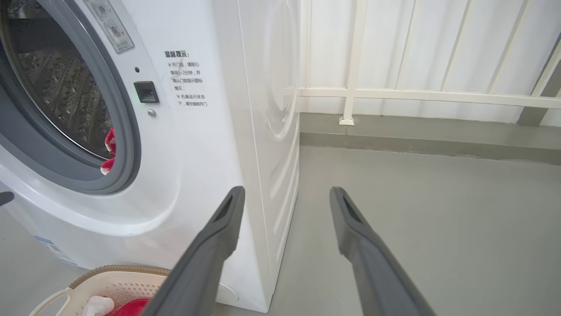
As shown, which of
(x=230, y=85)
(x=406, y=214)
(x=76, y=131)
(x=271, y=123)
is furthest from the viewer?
(x=406, y=214)

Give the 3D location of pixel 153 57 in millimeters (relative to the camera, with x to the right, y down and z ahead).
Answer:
(-108, -86, 180)

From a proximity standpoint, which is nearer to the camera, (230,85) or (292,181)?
(230,85)

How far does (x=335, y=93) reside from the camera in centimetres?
97.5

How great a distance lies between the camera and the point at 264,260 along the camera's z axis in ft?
1.167

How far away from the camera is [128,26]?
0.187 m

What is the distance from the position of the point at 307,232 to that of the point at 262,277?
0.279 m

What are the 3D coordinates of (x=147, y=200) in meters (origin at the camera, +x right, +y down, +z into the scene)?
(-0.203, 0.066, 0.328)

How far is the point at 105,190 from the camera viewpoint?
1.122ft

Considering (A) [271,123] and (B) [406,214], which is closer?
(A) [271,123]

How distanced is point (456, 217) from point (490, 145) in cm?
47.4

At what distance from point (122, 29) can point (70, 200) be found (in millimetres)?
367

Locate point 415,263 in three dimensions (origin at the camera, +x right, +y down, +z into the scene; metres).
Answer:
(0.340, 0.260, 0.518)

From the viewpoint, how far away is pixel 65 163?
37.1 cm

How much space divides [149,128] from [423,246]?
0.671 meters

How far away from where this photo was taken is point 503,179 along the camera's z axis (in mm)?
745

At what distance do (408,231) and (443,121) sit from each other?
72.3 cm

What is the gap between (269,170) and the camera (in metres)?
0.343

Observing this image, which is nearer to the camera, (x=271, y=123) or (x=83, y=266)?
(x=271, y=123)

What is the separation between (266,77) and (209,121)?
119 millimetres

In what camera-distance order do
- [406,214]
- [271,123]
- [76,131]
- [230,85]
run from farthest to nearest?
[406,214]
[76,131]
[271,123]
[230,85]

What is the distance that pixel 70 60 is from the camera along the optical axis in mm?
467

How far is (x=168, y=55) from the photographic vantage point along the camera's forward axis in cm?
17.6
